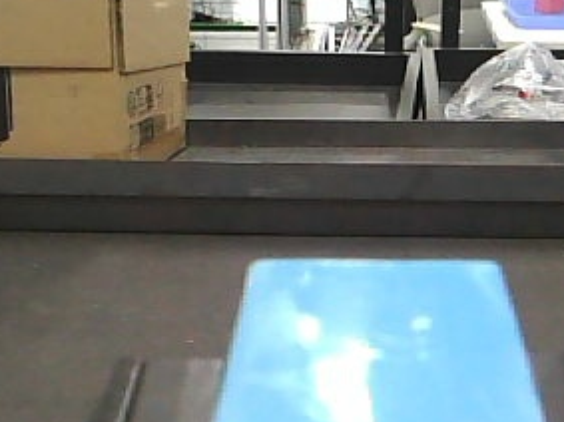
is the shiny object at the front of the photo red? no, it's blue
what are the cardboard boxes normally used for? storing or shipping things
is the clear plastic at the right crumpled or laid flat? The clear plastic is crumpled.
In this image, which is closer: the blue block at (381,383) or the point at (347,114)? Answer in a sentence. The blue block at (381,383) is closer to the camera.
